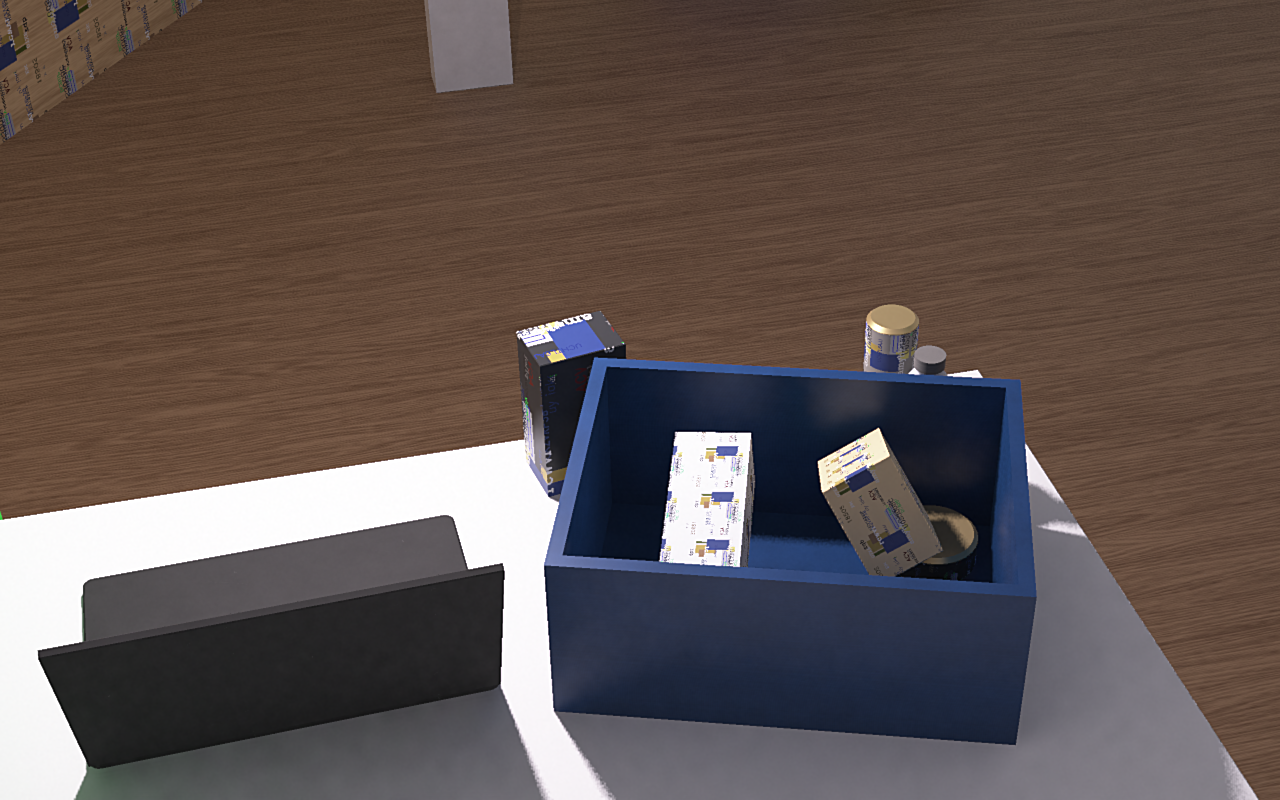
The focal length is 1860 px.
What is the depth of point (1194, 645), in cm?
286.3
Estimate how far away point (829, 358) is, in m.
3.50
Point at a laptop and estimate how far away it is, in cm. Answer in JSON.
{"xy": [277, 645], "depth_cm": 147.6}
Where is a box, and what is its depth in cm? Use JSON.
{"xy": [877, 506], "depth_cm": 158.6}
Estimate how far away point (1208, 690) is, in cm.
278.5
